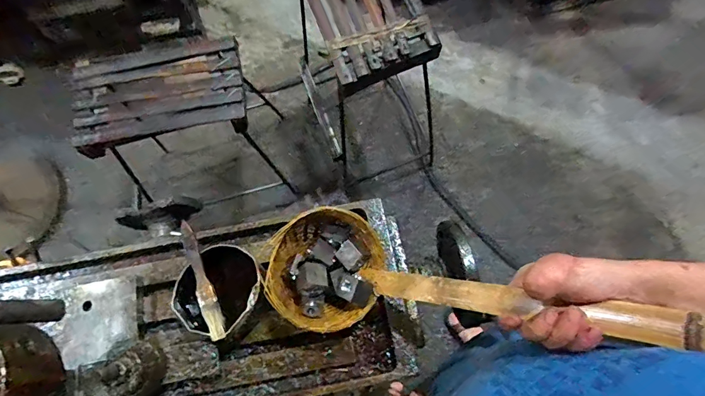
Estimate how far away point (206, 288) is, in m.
0.49
